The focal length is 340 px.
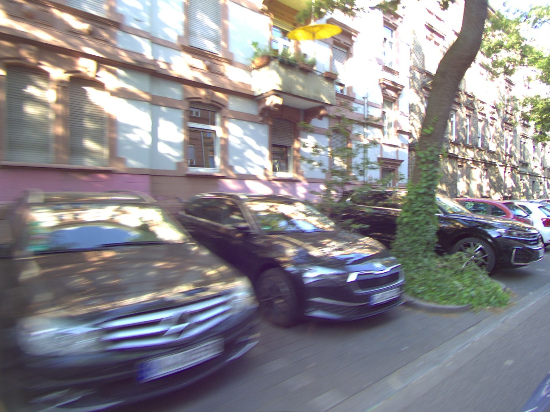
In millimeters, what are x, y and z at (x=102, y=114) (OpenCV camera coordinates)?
(-4524, -2322, 9124)

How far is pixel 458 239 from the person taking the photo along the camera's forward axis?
274 inches

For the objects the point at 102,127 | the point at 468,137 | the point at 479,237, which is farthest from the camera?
the point at 468,137

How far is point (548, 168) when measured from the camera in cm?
3675

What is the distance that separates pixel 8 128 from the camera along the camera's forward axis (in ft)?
26.0

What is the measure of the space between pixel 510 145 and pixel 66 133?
1295 inches

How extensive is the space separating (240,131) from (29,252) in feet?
30.6

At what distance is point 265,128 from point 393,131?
8.45m

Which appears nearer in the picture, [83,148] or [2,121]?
[2,121]

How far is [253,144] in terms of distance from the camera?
39.8ft

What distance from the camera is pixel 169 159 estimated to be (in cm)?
1025

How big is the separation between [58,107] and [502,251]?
10.1m

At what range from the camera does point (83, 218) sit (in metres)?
5.77

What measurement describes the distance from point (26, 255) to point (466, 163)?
25495 mm

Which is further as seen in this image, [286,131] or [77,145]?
[286,131]

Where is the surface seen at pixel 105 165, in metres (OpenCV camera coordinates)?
(-4.49, -1.04, 9.18)

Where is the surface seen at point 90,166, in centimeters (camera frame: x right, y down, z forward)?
(-462, -96, 870)

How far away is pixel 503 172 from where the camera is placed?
90.2 feet

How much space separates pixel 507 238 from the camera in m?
6.13

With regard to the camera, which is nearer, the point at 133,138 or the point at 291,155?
the point at 133,138

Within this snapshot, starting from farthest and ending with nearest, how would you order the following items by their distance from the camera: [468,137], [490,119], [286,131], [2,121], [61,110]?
[490,119] > [468,137] > [286,131] > [61,110] > [2,121]

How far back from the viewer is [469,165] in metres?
23.4

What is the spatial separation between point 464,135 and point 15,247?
25.5 metres
